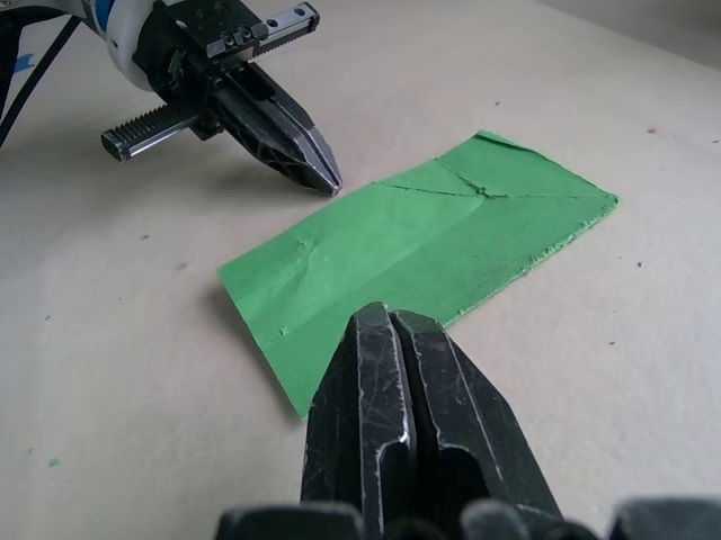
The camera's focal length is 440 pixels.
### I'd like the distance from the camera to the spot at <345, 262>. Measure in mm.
188

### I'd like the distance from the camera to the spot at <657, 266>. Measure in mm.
165

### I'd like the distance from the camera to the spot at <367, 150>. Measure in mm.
242

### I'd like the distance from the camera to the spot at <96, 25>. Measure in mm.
215

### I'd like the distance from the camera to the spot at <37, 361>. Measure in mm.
181

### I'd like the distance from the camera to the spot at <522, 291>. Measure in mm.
166

